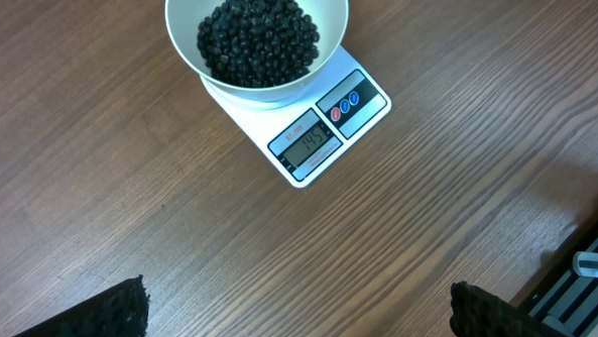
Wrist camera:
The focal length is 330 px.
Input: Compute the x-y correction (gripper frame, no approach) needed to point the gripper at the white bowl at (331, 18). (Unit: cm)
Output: 2.5 right, then 7.6 up
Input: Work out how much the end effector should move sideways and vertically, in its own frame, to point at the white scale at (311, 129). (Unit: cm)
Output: 0.4 right, then 3.6 down
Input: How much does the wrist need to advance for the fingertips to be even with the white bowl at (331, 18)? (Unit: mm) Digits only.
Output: 305
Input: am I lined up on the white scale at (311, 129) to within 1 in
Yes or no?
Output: no
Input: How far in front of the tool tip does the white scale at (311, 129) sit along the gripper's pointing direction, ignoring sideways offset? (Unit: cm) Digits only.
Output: 28.3
